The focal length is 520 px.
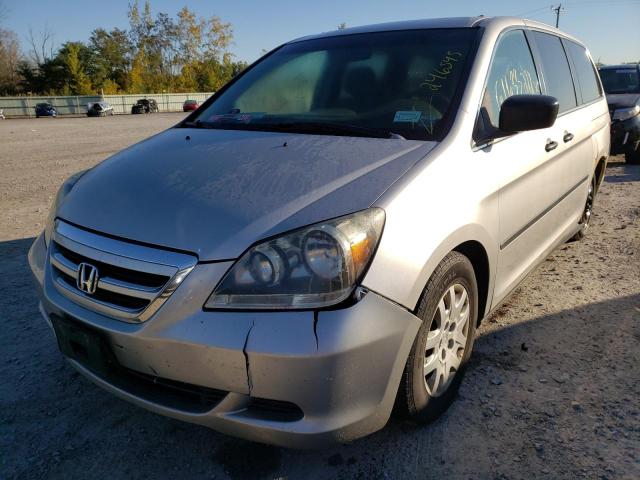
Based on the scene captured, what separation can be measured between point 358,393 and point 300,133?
53.7 inches

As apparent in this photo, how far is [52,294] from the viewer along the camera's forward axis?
2039 mm

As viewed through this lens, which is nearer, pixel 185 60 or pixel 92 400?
pixel 92 400

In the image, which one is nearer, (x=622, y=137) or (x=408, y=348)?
(x=408, y=348)

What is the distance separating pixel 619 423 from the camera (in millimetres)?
2227

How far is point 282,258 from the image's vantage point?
1680 mm

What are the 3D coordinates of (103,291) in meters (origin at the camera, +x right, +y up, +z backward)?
(-0.77, -0.18, -1.83)

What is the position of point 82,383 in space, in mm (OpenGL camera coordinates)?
(-1186, -716, -2582)

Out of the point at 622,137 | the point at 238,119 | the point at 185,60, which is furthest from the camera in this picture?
the point at 185,60

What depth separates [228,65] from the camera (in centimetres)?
6812

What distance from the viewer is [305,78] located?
3145mm

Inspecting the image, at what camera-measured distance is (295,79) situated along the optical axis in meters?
3.14

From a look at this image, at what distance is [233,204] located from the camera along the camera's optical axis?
1.87m

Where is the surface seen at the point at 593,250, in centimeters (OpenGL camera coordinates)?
(241, -9, -455)

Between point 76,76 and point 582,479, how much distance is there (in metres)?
63.4

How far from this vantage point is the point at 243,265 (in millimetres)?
1670

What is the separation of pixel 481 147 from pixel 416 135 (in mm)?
309

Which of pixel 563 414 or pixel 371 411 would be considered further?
pixel 563 414

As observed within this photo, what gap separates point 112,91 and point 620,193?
199 feet

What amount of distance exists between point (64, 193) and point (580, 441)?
2.54m

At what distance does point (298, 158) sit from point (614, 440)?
175 cm

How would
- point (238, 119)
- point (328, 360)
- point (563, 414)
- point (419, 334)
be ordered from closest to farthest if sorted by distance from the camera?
point (328, 360) → point (419, 334) → point (563, 414) → point (238, 119)

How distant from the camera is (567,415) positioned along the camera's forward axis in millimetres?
2285
